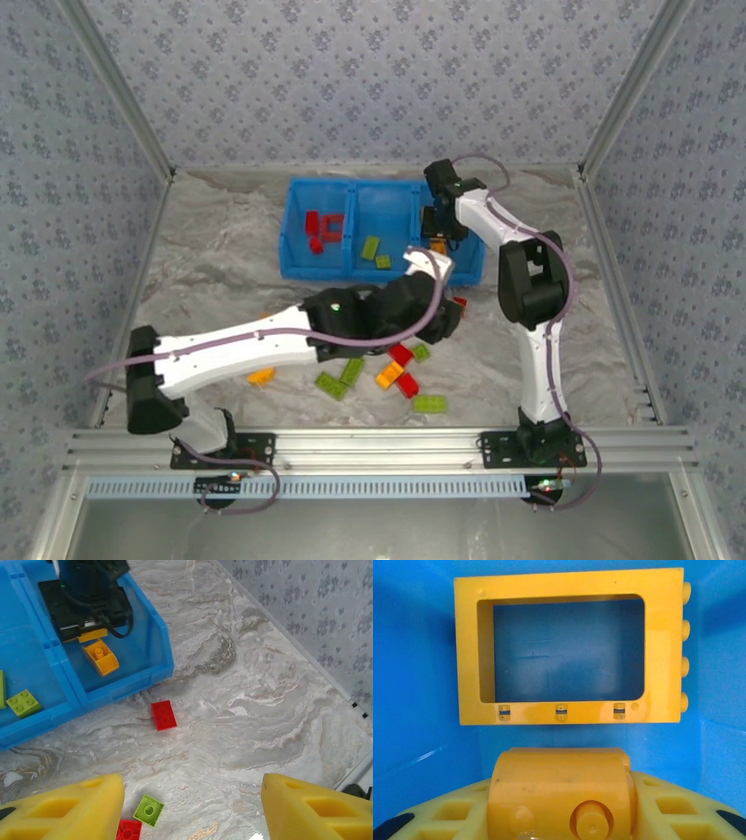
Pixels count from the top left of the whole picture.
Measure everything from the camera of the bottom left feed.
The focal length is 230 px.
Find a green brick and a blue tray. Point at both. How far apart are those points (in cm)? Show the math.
Green brick: at (148, 809), depth ≈ 30.6 cm
Blue tray: at (146, 670), depth ≈ 35.6 cm
Gap in the image plane ≈ 19.3 cm
Depth gap = 35.6 - 30.6 = 5.0 cm
Straight-line distance = sqrt(gap in the image plane^2 + depth gap^2) = sqrt(19.3^2 + 5.0^2) = 19.9 cm
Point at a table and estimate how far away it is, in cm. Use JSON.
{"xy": [262, 706], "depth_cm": 43.6}
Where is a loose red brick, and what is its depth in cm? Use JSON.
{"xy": [164, 715], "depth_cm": 36.7}
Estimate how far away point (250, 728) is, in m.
0.410
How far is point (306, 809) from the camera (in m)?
0.062
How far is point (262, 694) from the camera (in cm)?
44.7
